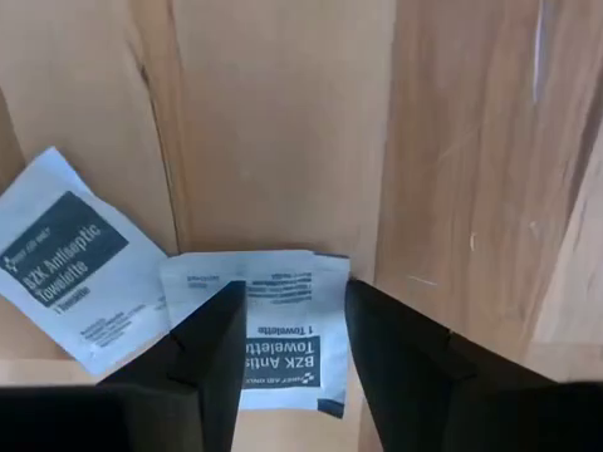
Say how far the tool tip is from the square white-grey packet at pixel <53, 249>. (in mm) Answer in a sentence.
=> I estimate 71 millimetres.
